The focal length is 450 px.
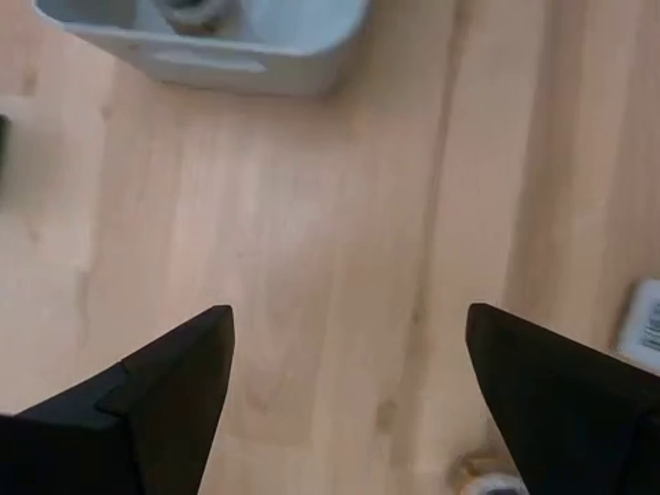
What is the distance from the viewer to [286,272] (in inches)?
9.79

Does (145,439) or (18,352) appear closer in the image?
(145,439)

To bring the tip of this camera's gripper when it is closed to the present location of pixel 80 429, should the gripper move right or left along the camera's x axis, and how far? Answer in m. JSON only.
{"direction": "left", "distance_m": 0.032}

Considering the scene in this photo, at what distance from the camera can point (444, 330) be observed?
0.808ft

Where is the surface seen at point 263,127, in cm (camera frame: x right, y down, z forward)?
(-3.8, -6.7, 24.8)

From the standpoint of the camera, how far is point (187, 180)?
0.820 ft

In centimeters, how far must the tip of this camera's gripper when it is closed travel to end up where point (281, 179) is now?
15.3

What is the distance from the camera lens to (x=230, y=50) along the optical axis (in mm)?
172

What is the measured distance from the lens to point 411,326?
247 mm

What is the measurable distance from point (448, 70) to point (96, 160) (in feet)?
0.67

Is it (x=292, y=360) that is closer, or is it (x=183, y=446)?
(x=183, y=446)

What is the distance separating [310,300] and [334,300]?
0.54 inches

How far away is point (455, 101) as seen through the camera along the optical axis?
0.804 ft

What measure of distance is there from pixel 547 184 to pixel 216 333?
21.2 centimetres

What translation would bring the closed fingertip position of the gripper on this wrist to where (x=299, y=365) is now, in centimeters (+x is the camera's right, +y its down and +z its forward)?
(-2.1, 4.6, 13.9)

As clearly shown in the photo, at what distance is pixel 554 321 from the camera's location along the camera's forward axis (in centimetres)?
24.4

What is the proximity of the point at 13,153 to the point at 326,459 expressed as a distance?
10.09 inches

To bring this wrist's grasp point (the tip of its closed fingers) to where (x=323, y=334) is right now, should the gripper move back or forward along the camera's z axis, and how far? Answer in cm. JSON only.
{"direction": "forward", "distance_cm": 13.9}

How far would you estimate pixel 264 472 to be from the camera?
0.820ft

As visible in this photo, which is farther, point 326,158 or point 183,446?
point 326,158

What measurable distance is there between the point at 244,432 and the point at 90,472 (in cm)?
21.6

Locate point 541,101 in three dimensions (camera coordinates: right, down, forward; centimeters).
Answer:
(11.2, -7.8, 24.4)

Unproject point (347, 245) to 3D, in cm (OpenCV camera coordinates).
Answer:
(0.9, -0.1, 24.7)

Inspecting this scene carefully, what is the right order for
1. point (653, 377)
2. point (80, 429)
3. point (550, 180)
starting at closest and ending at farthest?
1. point (80, 429)
2. point (653, 377)
3. point (550, 180)

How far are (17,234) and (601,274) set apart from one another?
33.1 centimetres

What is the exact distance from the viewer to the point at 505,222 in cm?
24.5

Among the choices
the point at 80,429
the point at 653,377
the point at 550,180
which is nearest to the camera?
the point at 80,429
